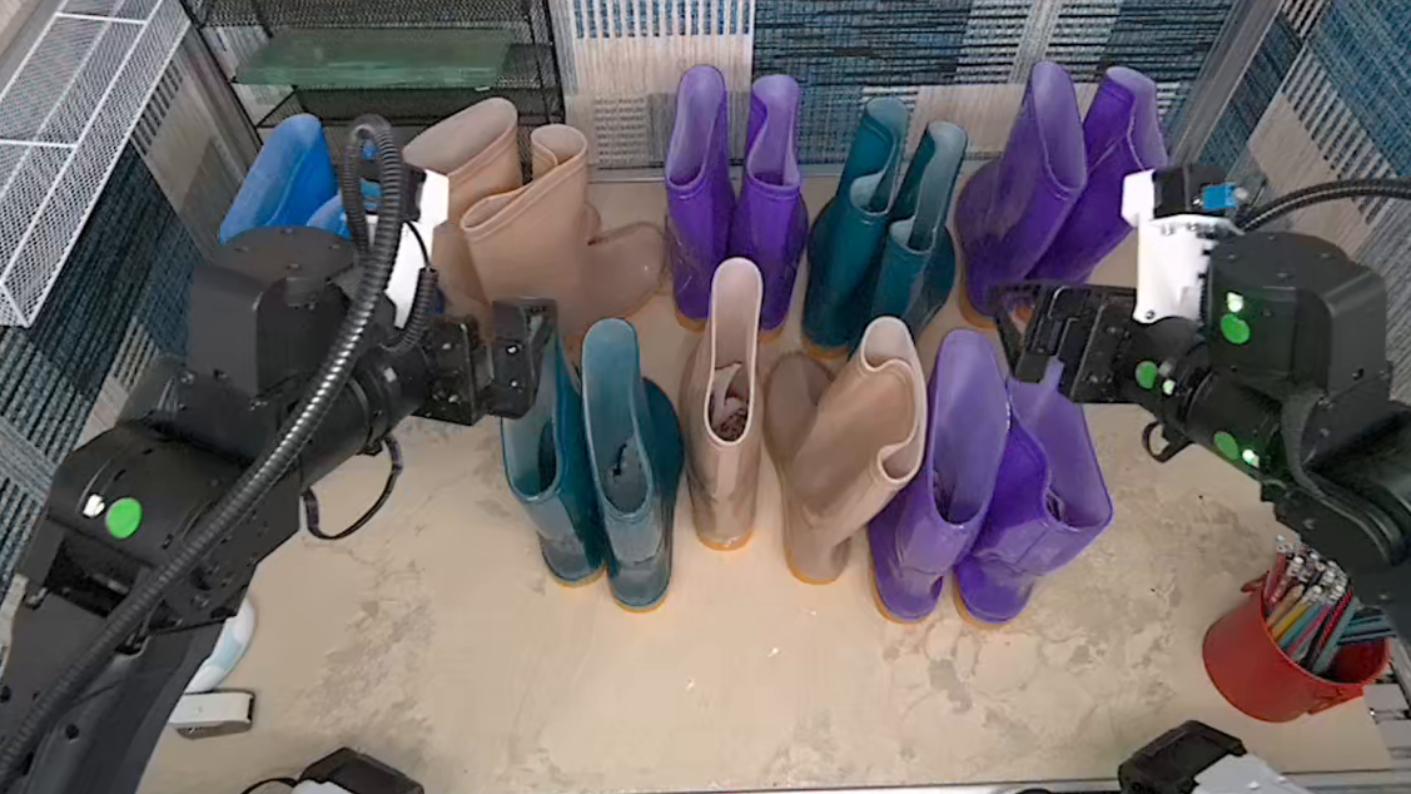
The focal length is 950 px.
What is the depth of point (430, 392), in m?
0.53
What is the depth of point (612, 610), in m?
0.87
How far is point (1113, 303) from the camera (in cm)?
55.0
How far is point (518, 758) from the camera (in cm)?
80.6
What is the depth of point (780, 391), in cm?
99.0
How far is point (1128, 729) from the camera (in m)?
0.81
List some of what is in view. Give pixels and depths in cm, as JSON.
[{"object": "teal boot at back", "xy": [849, 223], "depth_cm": 85.0}, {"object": "white wire mesh basket", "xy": [5, 216], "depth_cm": 73.5}]
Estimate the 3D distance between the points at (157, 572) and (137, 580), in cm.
1.0
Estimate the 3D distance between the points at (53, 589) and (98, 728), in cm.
5.7
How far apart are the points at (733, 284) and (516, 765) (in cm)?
44.4
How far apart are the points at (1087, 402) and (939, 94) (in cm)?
70.6
